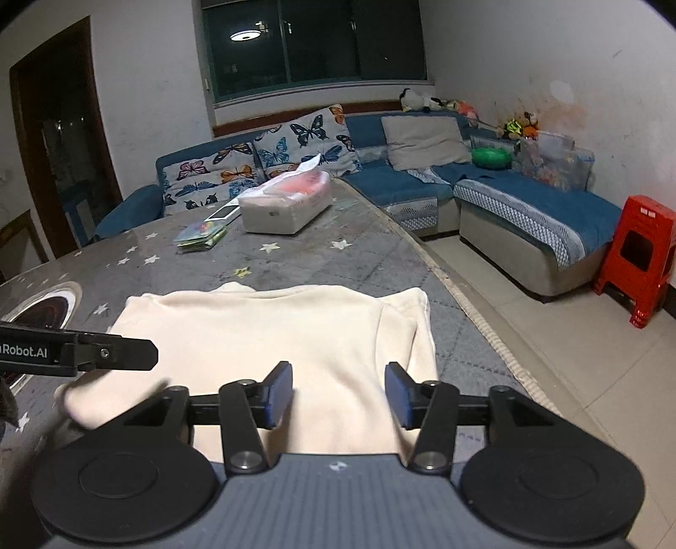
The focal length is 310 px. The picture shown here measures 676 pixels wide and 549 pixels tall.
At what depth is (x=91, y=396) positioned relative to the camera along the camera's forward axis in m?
0.164

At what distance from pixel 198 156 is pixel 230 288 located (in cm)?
185.0

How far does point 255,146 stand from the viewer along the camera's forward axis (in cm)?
178.3

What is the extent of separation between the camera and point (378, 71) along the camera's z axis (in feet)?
7.969

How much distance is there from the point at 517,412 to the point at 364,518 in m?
0.058

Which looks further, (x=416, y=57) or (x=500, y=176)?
(x=416, y=57)

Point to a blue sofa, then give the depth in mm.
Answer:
[507, 199], 1254 mm

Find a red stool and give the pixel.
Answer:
[638, 254]

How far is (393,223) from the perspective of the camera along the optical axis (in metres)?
0.395

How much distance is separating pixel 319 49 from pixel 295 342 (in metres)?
3.000

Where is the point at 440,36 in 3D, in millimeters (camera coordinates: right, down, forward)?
(947, -2361, 2062)

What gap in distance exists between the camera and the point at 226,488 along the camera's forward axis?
0.152 ft

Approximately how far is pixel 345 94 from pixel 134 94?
166.6 cm

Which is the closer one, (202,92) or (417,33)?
(202,92)

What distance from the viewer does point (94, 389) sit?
16.8 cm

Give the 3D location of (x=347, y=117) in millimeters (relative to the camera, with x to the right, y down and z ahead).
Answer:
(71, -1180, 1896)

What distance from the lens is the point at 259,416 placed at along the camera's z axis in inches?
3.35

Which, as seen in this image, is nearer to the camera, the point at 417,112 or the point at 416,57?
the point at 417,112

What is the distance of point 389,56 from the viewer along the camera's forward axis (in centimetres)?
236.4
